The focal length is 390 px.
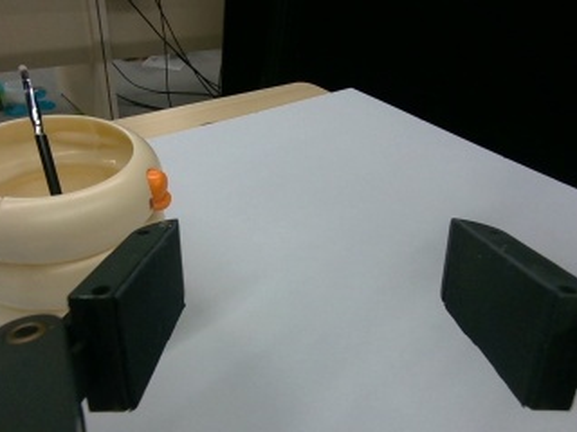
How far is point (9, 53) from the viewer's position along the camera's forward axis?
127.2cm

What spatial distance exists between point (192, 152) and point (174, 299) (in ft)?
1.064

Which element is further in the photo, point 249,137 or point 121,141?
point 249,137

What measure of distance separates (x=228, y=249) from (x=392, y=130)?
0.310m

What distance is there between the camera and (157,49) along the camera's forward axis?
61.38 inches

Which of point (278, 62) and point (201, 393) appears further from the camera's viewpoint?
point (278, 62)

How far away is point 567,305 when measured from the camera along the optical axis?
0.218 ft

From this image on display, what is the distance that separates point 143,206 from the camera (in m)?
0.188

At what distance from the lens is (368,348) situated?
24.3cm

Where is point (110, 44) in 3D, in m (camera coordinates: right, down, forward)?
(-0.665, -0.645, 1.447)

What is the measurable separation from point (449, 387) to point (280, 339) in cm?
10.3

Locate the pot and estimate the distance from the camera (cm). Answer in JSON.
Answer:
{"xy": [36, 224], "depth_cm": 15.6}

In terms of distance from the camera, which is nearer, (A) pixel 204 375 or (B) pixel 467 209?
(A) pixel 204 375

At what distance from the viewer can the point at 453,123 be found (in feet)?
3.192

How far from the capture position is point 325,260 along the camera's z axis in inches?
11.86

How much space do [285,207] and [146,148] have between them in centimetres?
16.1

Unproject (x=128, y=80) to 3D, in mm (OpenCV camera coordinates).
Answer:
(-859, -733, 2085)

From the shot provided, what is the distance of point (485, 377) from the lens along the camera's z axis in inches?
9.43
